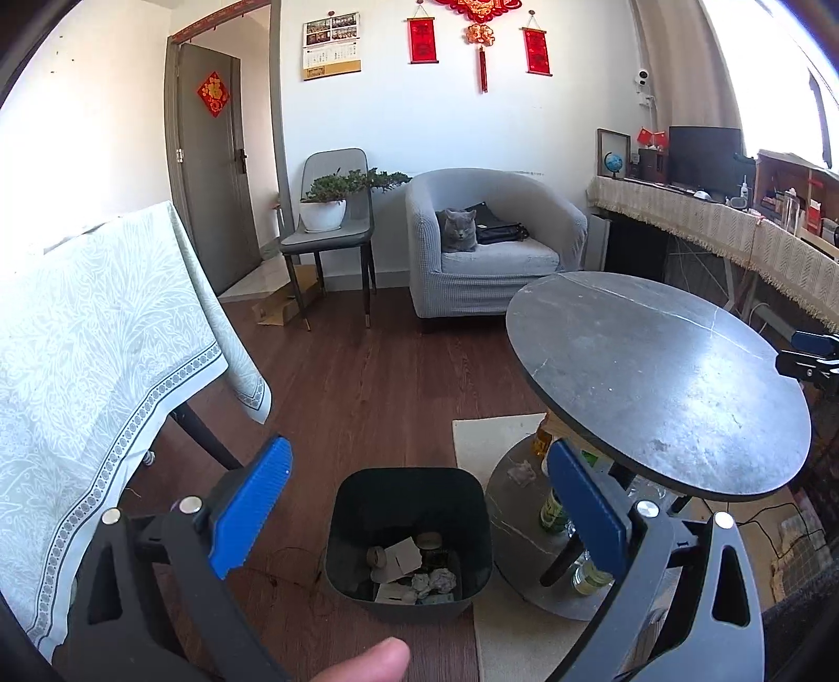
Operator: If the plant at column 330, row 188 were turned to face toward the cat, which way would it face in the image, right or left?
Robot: right
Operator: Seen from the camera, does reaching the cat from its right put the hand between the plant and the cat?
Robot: no
